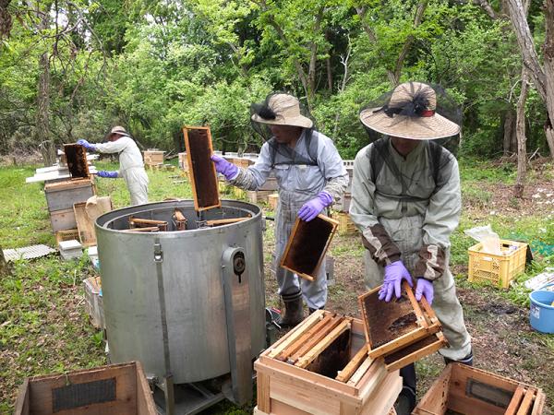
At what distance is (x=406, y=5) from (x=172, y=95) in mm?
9714

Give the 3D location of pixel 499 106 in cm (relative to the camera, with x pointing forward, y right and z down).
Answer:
(1327, 685, -311)

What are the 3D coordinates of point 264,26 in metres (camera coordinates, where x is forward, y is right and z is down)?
(14.62, -0.42, -6.14)

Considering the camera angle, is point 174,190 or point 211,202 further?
point 174,190

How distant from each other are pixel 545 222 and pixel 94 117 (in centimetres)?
1675

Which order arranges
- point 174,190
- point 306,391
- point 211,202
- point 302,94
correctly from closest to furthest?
point 306,391 → point 211,202 → point 174,190 → point 302,94

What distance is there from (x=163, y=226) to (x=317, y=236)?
1132 mm

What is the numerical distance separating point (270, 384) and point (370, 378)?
1.61 ft

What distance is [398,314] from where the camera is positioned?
212cm

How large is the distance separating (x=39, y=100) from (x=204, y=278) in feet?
36.4

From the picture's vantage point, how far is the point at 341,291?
4773 millimetres

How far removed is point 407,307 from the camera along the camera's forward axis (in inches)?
83.9

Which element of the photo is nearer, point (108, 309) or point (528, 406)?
point (528, 406)

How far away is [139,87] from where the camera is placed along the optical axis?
17.4 meters

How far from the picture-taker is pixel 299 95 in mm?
17484

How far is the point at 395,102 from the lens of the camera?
2301 millimetres

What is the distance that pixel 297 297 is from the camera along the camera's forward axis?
151 inches

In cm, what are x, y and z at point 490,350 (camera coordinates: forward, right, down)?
(353, 175, 117)

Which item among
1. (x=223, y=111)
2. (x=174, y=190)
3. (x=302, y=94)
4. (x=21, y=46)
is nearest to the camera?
(x=21, y=46)

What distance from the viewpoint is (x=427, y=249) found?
2373 millimetres

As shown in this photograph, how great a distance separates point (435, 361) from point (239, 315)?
1.77 meters

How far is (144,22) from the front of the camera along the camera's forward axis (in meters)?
19.0

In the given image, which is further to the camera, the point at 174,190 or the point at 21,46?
the point at 174,190
